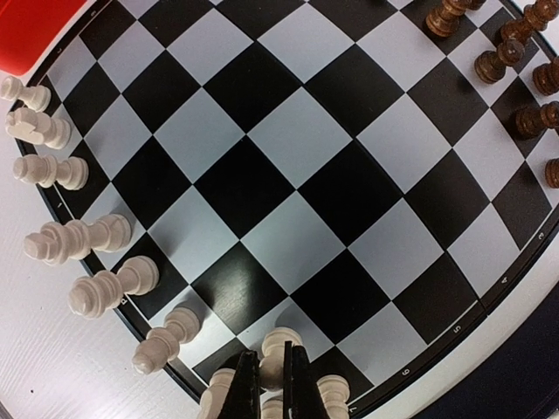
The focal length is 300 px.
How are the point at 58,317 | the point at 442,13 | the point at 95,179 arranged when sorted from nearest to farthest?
1. the point at 442,13
2. the point at 95,179
3. the point at 58,317

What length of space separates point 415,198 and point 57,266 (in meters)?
0.205

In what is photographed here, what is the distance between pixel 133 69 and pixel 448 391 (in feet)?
0.803

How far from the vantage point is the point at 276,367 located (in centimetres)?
9.5

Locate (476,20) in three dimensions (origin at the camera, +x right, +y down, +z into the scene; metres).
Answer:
(0.105, -0.098, 0.109)

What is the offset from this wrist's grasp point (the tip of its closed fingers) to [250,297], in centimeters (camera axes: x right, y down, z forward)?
(-0.9, -1.4, 3.2)

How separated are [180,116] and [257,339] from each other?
4.17 inches

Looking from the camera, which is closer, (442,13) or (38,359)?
(442,13)

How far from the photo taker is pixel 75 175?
0.125 m

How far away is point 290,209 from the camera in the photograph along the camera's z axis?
0.123m

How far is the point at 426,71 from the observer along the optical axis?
114mm

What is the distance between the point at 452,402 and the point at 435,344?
5.1 cm

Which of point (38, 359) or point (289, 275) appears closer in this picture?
point (289, 275)

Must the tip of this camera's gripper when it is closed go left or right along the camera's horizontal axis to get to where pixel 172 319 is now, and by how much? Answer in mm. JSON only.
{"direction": "left", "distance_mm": 43}

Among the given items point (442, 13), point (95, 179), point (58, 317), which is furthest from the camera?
point (58, 317)

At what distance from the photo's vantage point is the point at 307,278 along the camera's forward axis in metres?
0.123

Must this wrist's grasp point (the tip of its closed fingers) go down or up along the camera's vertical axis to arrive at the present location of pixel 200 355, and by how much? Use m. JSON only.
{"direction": "down", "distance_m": 0.018}

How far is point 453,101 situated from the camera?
113 mm

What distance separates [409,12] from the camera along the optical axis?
11.3 cm

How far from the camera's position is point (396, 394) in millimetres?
121

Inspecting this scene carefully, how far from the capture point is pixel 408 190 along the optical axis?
11.7cm

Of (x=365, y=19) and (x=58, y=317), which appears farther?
(x=58, y=317)

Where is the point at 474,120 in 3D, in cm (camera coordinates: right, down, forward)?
(9.2, -4.1, 11.2)

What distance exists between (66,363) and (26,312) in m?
0.049

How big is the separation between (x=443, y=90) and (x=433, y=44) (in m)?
0.024

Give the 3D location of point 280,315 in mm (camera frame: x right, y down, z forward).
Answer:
(3, 46, 124)

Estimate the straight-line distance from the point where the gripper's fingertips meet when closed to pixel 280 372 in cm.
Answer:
0.5
